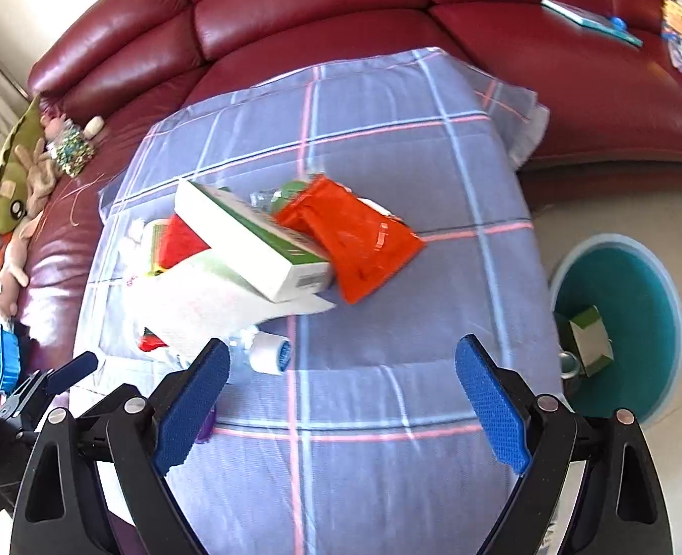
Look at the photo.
[INFO] the small box at (x=589, y=342) distance from lens: 0.349 m
[INFO] the orange bag at (x=360, y=246) depth (from camera): 0.247 m
[INFO] the orange bag at (x=360, y=246) distance from the small box at (x=589, y=342): 0.395 m
[INFO] the spot at (x=475, y=356) to the spot at (x=249, y=10) straight line: 0.991 m
